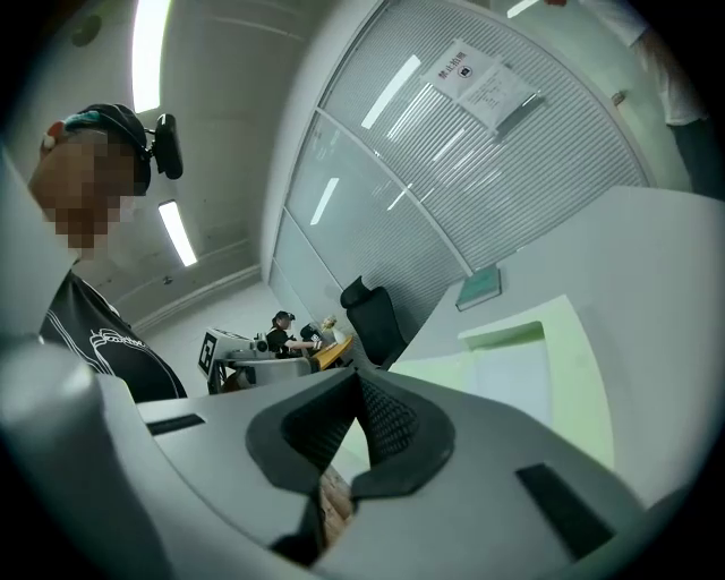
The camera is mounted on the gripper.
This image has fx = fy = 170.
How much distance separates the camera from the spot at (505, 236)? Roughly is fine.
Answer: about 0.7 m
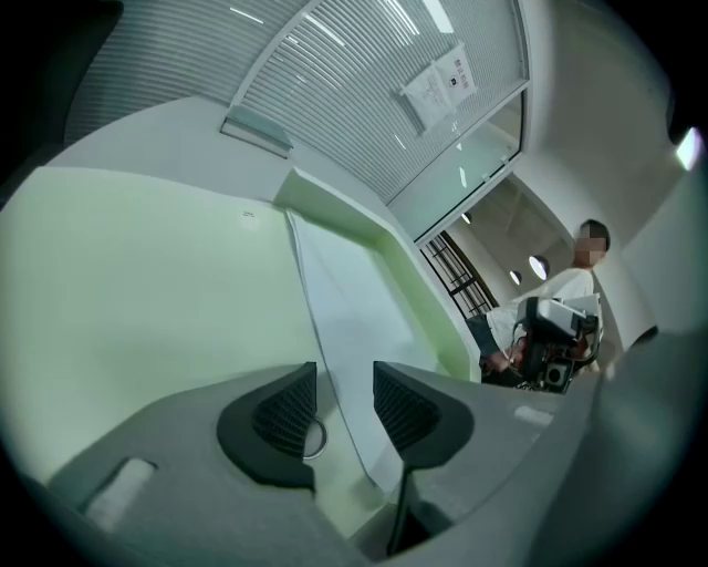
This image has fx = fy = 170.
How much distance separates the camera from the sheet at (343, 299)? Roughly is fine.
Answer: about 0.2 m
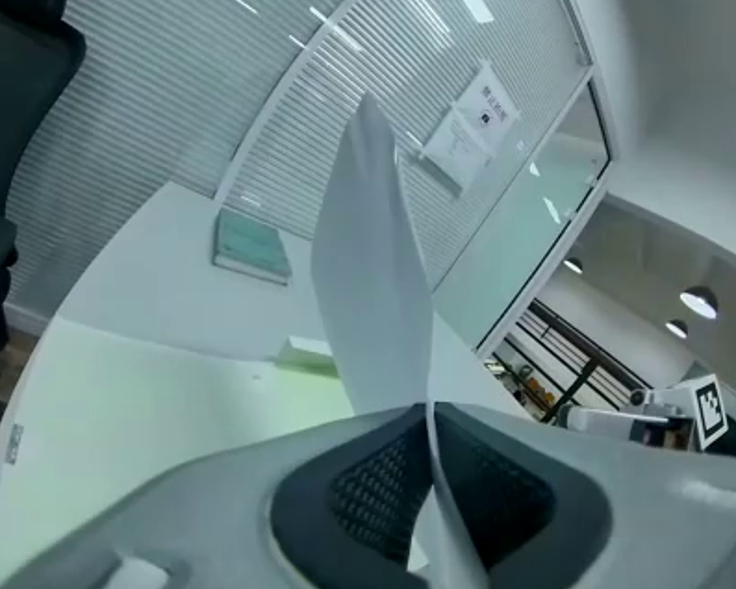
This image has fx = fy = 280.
How much distance separates the camera from the spot at (193, 376)? Roughly is fine.
Answer: about 0.3 m
